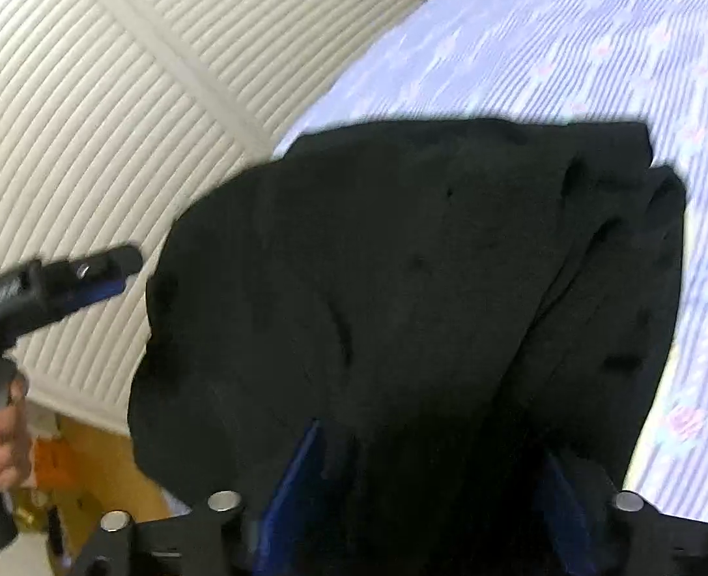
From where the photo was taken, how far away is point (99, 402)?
35.17 inches

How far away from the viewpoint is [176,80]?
885mm

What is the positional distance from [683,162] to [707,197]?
37 millimetres

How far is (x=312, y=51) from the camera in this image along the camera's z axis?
3.639 ft

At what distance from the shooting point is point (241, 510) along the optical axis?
72mm

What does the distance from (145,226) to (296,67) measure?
0.646 m

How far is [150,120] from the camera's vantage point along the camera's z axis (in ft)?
2.899

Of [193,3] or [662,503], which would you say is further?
[193,3]

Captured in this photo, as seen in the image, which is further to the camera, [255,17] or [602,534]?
[255,17]

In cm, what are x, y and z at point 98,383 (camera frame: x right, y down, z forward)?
(-69.7, 23.6, 88.3)

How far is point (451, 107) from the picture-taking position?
377 mm

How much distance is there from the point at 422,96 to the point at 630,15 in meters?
0.286

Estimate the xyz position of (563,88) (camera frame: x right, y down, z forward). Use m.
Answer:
(0.191, -0.197, 0.309)

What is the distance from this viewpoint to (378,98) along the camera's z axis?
461 mm

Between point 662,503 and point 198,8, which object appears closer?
point 662,503

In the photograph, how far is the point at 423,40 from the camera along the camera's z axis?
0.491 meters

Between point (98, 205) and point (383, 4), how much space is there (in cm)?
112.2

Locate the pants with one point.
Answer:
(419, 288)
